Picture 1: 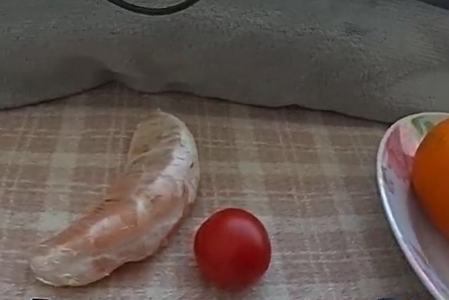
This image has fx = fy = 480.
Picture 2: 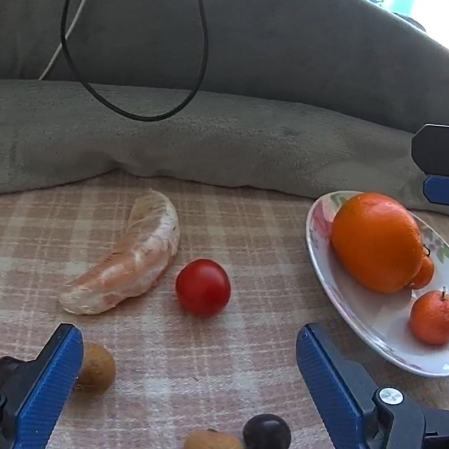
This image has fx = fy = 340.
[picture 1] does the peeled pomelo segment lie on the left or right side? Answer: left
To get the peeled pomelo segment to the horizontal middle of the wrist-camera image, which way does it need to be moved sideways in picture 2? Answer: right
